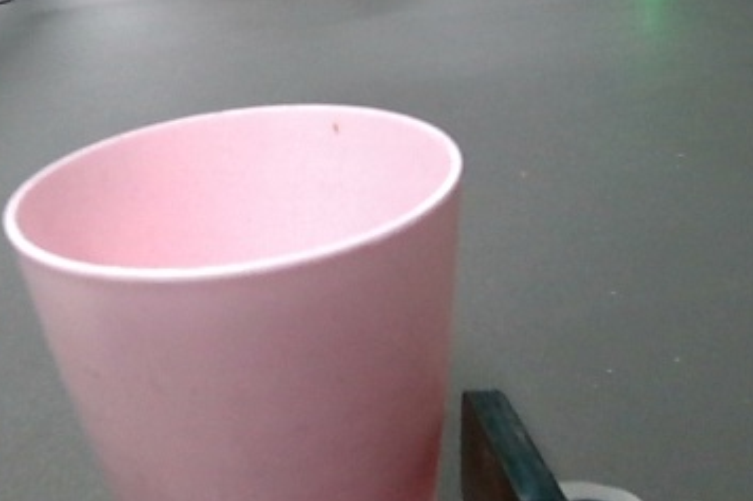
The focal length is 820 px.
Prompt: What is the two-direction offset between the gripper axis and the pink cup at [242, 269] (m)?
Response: 0.006 metres right; 0.051 metres up.

